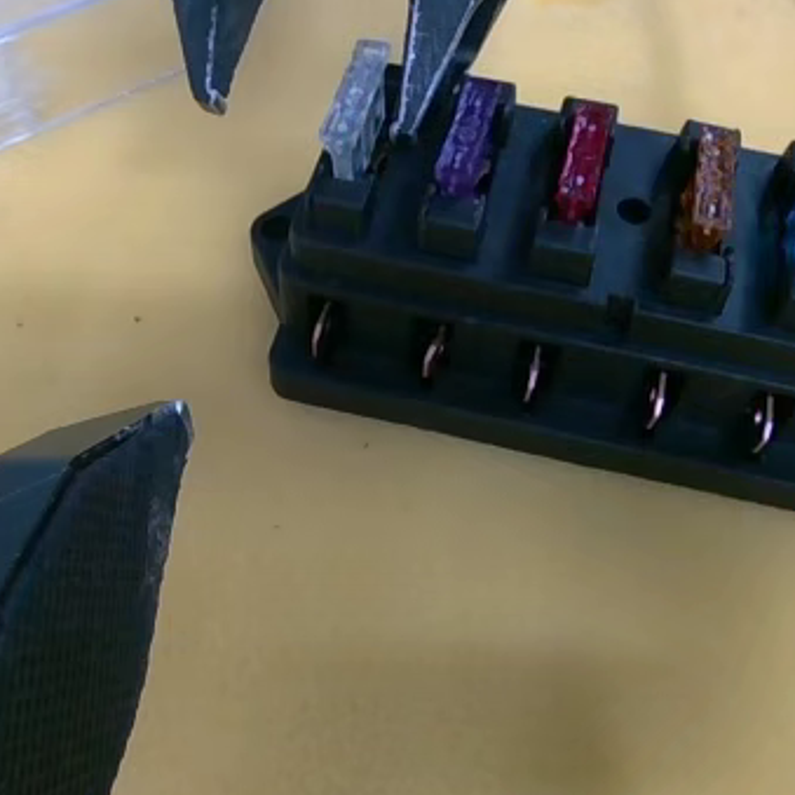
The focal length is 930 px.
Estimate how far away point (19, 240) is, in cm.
15.4
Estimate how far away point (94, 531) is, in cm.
7.6
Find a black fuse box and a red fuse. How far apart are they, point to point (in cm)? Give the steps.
Black fuse box: pixel (596, 343), depth ≈ 12.6 cm
Red fuse: pixel (592, 120), depth ≈ 12.7 cm
Difference in the image plane ≈ 3.1 cm
Depth difference = 12.7 − 12.6 = 0.1 cm
Total distance = √(difference in the image plane² + depth difference²) = √(3.1² + 0.1²) = 3.1 cm
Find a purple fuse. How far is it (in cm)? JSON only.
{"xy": [467, 151], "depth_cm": 12.3}
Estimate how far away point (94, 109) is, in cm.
16.9
